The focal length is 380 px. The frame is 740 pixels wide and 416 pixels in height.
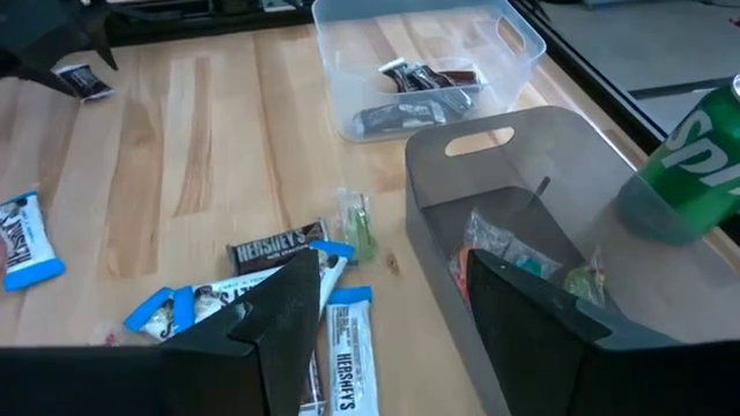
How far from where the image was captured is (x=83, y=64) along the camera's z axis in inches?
16.74

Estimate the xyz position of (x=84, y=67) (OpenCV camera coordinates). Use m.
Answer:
(-0.320, -0.155, 0.422)

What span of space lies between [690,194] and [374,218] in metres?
0.22

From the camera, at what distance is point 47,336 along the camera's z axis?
246 mm

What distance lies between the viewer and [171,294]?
257 mm

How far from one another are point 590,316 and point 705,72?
257.2cm

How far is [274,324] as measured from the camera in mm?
63

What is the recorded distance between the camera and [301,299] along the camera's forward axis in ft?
0.26

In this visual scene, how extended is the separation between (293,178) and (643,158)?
332 millimetres

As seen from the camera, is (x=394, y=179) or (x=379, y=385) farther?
(x=394, y=179)

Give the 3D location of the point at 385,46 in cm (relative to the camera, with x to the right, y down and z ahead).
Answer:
(2.2, -19.6, 46.6)

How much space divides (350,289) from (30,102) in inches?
15.74

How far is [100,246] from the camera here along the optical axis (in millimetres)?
288

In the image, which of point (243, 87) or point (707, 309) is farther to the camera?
point (243, 87)

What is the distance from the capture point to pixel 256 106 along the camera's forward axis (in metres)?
0.39

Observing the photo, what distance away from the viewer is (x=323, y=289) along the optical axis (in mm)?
251

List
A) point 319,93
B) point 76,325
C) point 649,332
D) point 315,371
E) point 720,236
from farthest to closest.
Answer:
point 319,93
point 720,236
point 76,325
point 315,371
point 649,332
